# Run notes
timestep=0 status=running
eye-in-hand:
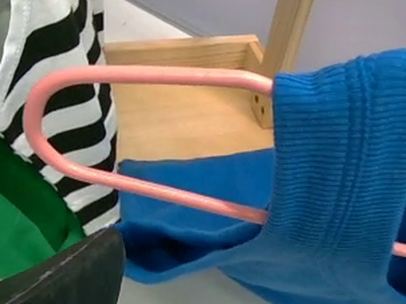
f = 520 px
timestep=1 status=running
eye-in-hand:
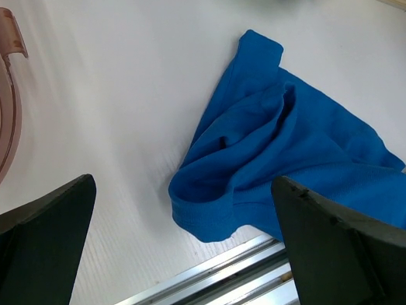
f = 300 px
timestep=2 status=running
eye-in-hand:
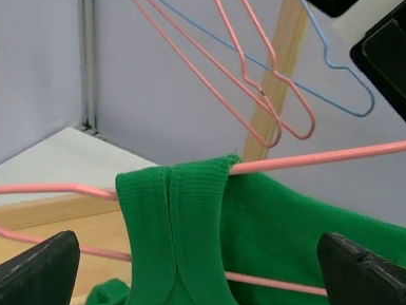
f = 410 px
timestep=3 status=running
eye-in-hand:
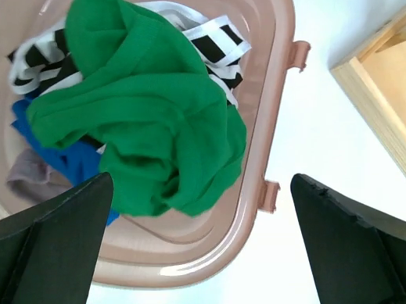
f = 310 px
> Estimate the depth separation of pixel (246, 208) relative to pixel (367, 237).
The camera's distance to pixel (246, 208) is greater than its distance to pixel (367, 237) by 28.2 centimeters.
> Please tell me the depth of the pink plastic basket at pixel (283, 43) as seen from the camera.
Measured from the camera, the pink plastic basket at pixel (283, 43) is 37.8 centimeters away.
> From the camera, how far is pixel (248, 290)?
Looking through the camera, pixel (248, 290) is about 46.5 centimeters away.
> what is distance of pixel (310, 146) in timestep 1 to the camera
The range from the camera to pixel (310, 146) in timestep 1 is 33.9 centimeters.
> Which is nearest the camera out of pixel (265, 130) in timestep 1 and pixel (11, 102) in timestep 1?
Of pixel (265, 130) in timestep 1 and pixel (11, 102) in timestep 1, nearest the camera position is pixel (11, 102) in timestep 1.
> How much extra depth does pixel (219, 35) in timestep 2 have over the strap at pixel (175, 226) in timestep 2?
The depth of pixel (219, 35) in timestep 2 minus the depth of the strap at pixel (175, 226) in timestep 2 comes out to 63.4 centimeters.
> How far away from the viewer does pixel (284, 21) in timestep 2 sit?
Pixel (284, 21) in timestep 2 sits 58.2 centimeters from the camera.
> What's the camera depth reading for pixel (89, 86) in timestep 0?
Seen from the camera, pixel (89, 86) in timestep 0 lies at a depth of 36.1 centimeters.
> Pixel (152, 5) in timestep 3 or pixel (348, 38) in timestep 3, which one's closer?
Looking at pixel (348, 38) in timestep 3 and pixel (152, 5) in timestep 3, what sits nearer the lens is pixel (152, 5) in timestep 3.
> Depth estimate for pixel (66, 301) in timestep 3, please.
The depth of pixel (66, 301) in timestep 3 is 10.1 centimeters.
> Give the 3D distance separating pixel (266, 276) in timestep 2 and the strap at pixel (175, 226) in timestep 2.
Going straight from pixel (266, 276) in timestep 2 to the strap at pixel (175, 226) in timestep 2 covers 6.1 centimeters.
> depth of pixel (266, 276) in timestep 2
The image puts pixel (266, 276) in timestep 2 at a depth of 20.9 centimeters.
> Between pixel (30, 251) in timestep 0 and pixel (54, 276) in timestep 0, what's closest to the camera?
Looking at pixel (30, 251) in timestep 0 and pixel (54, 276) in timestep 0, what sits nearer the lens is pixel (54, 276) in timestep 0.
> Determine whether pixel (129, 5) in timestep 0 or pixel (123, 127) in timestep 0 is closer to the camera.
Of pixel (129, 5) in timestep 0 and pixel (123, 127) in timestep 0, nearest the camera position is pixel (123, 127) in timestep 0.
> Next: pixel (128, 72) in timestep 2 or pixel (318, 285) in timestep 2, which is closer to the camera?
For pixel (128, 72) in timestep 2 versus pixel (318, 285) in timestep 2, closer to the camera is pixel (318, 285) in timestep 2.
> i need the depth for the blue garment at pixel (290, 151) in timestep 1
The blue garment at pixel (290, 151) in timestep 1 sits 33.5 centimeters from the camera.
